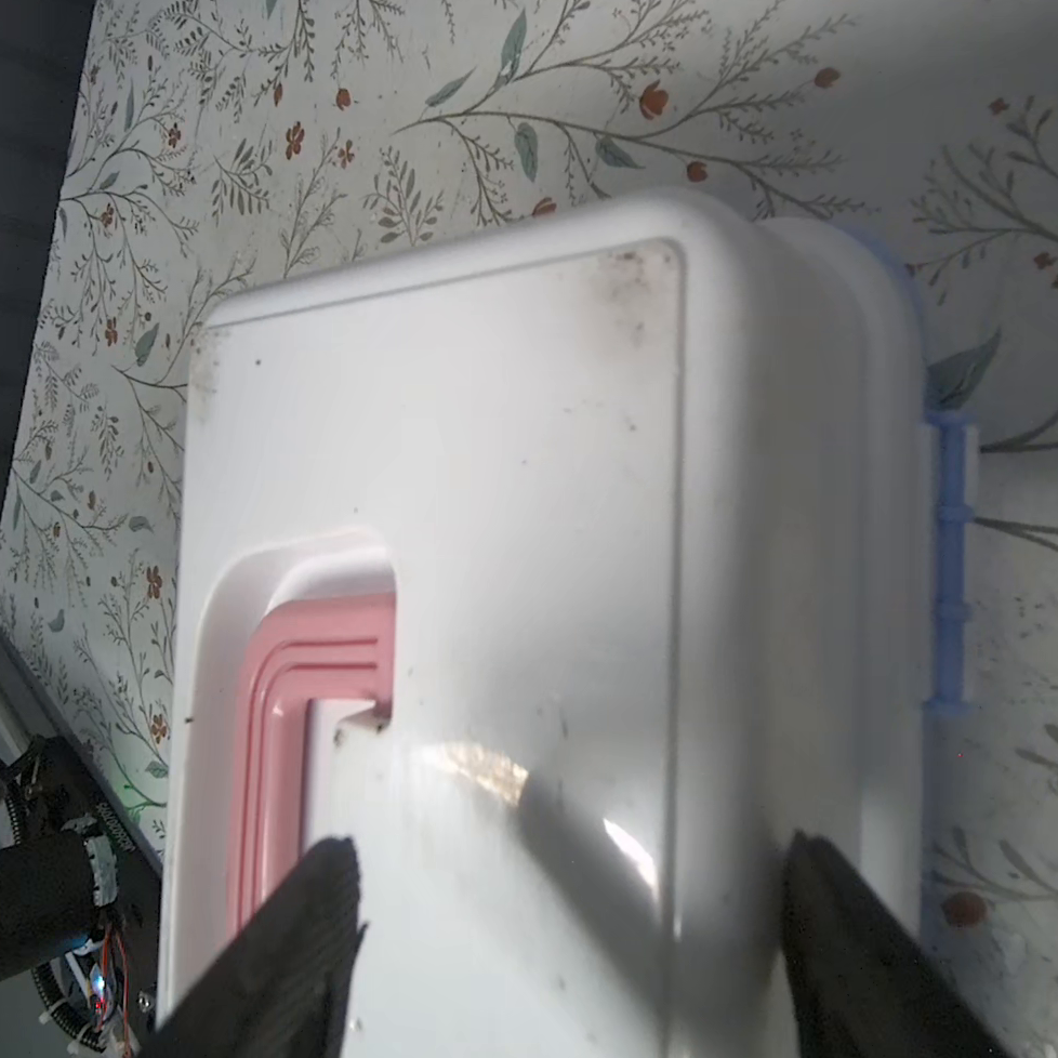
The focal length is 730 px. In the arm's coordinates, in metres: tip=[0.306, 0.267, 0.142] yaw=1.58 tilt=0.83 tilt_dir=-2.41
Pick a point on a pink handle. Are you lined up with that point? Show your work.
Pink handle: at (317, 645)
Spot straight below the gripper: (574, 874)
Gap right in the picture ≈ -0.062 m
Gap up in the picture ≈ 0.024 m
Picture right, in the arm's axes = (cos(yaw), sin(yaw)) = (cos(1.58), sin(1.58)) = (-0.009, 1.000)
Picture up, in the arm's axes = (-sin(yaw), cos(yaw)) = (-1.000, -0.009)
Move = gap right × picture right + gap up × picture up = -0.062 × (-0.009, 1.000) + 0.024 × (-1.000, -0.009) = (-0.023, -0.062) m
New position = tip + move = (0.306, 0.267) + (-0.023, -0.062) = (0.283, 0.205) m
Length of the move = √((-0.023)² + (-0.062)²) = 0.066 m
Lined up (within 0.02 m)? 0.066 ≥ 0.02, so no
